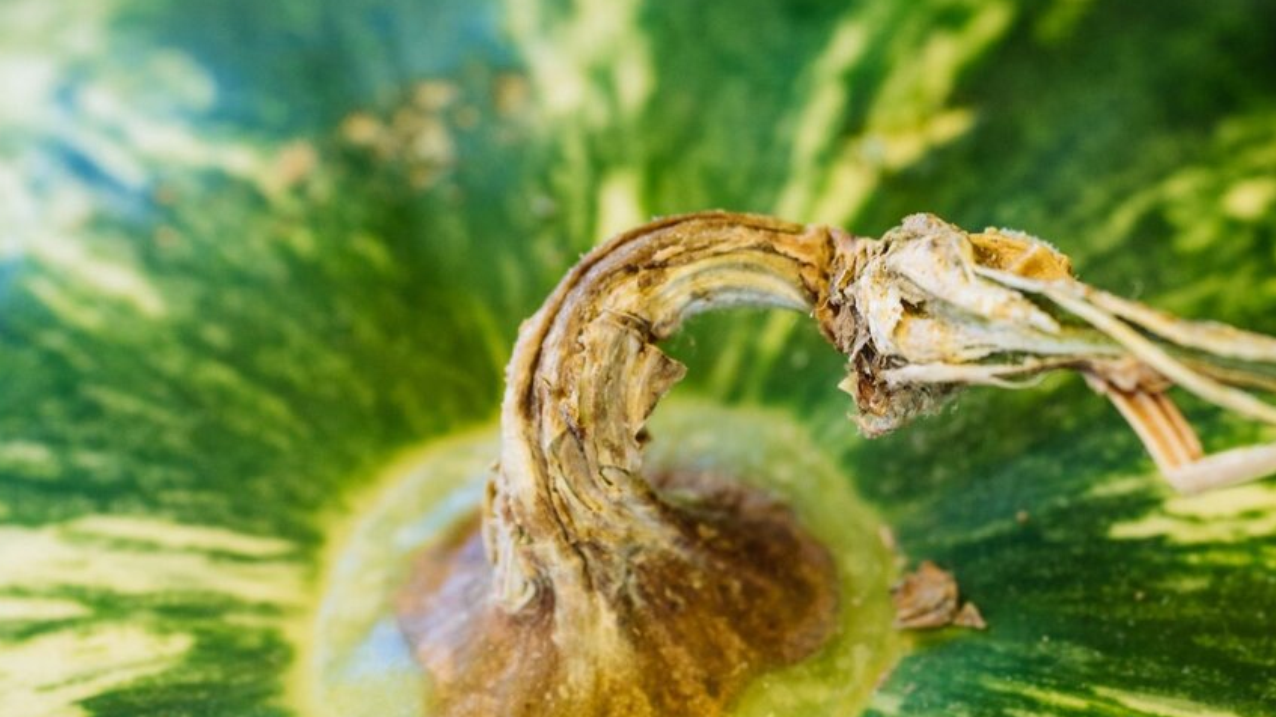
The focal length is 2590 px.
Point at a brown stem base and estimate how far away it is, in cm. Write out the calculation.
Pixel: (662, 628)
Edge pixels: (430, 704), (835, 570)
Size in the image = √((835 - 430)² + (704 - 570)²) = 427 px
Actual size ≈ 2.8 cm
Distance from the camera = focal length × actual size / size in the image = 2590 × 2.8 / 427 = 17.0 cm
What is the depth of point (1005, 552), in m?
0.180
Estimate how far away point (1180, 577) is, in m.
0.176
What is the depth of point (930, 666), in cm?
17.3
